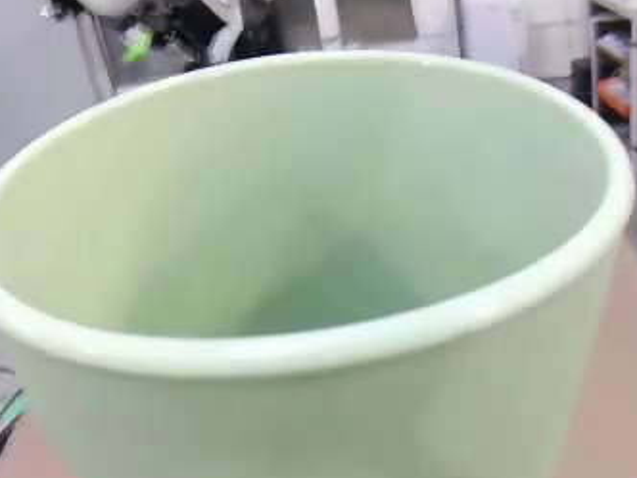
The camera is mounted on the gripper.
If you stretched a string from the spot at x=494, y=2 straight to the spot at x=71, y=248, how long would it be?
378.6 cm
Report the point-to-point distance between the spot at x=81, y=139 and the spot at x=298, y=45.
387.5 cm
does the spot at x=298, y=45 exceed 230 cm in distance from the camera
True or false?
true
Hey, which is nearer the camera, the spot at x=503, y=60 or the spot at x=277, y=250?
the spot at x=277, y=250
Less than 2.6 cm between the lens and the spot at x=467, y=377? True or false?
false
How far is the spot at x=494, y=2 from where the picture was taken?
352.9 cm
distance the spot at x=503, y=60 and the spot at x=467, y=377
388.3 cm
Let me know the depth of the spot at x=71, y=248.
10.0 cm
